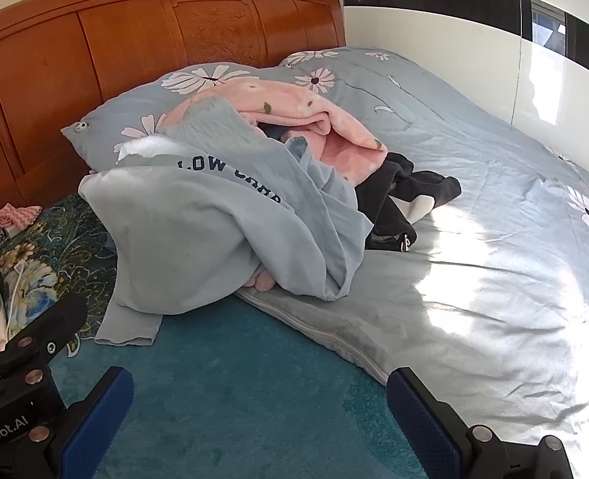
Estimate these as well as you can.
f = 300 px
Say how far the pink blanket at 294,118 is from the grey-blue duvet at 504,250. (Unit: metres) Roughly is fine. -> 0.37 metres.
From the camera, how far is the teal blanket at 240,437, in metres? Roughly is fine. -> 0.22 metres.
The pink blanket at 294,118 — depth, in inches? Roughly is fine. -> 14 inches.
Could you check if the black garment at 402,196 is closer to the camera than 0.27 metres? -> No.
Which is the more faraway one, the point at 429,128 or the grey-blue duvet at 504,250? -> The point at 429,128.
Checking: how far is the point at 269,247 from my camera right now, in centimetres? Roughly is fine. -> 29 centimetres.
